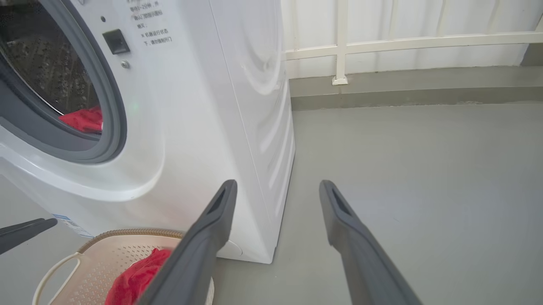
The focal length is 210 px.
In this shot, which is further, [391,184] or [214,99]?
[391,184]

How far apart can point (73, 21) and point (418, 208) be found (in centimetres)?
66.6

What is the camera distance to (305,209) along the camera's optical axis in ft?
1.737

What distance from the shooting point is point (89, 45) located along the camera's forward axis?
209mm

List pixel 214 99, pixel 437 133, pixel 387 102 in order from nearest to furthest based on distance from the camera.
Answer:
pixel 214 99 → pixel 437 133 → pixel 387 102

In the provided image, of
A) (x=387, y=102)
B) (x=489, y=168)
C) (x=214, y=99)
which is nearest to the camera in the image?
(x=214, y=99)

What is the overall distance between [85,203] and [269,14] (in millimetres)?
508

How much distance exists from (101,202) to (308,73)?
92.0 cm

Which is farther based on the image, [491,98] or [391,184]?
[491,98]

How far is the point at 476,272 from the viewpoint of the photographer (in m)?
0.356

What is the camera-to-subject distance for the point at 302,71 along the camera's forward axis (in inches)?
39.00

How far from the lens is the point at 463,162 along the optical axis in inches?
22.01

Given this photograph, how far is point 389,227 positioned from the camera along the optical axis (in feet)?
1.493

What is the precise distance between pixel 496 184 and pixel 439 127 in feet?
0.875

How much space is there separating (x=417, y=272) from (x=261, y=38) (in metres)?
0.500

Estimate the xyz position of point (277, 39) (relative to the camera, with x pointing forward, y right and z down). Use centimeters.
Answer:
(42.0, 1.4, -23.0)

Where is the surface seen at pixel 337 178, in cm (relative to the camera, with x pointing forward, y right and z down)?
(59.4, 19.4, 7.7)

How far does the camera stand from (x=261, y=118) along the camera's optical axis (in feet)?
1.120

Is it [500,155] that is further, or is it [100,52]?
[500,155]

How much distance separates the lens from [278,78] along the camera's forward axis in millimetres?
441

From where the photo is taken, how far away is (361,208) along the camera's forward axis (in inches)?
19.97

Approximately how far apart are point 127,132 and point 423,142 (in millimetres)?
778

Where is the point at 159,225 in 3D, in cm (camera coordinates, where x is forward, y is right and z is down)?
(39.6, -21.4, 14.2)
